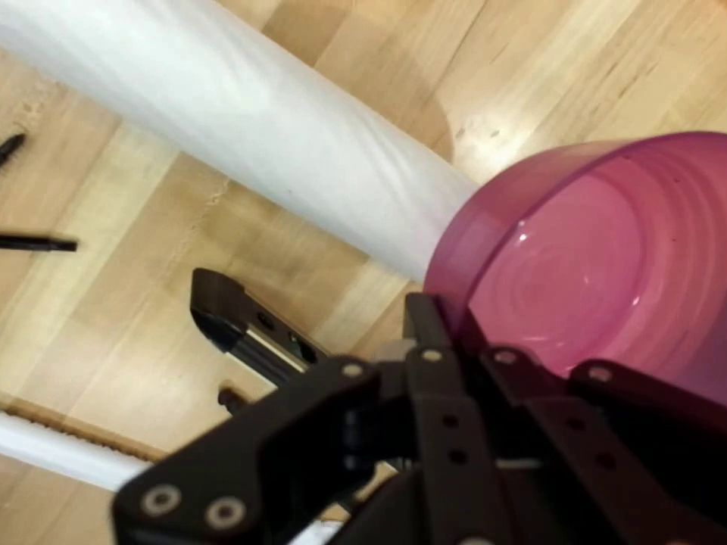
### does pixel (573,462) sit closer to the lens than pixel (102,456) does
yep

### Say the depth of pixel (249,238).
I'd estimate 26.8 cm.

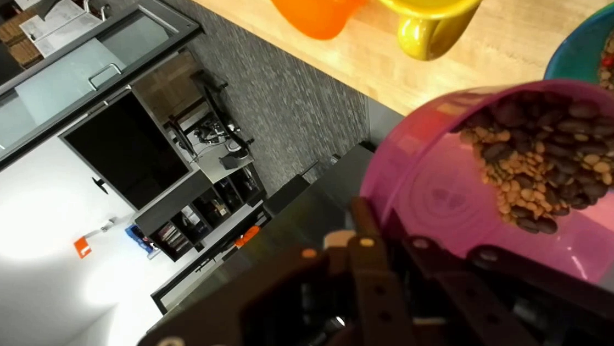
### does pixel (1,334) sit closer to the lens than pixel (182,33) does
nope

### Say the depth of pixel (136,196).
I'd estimate 463.6 cm.

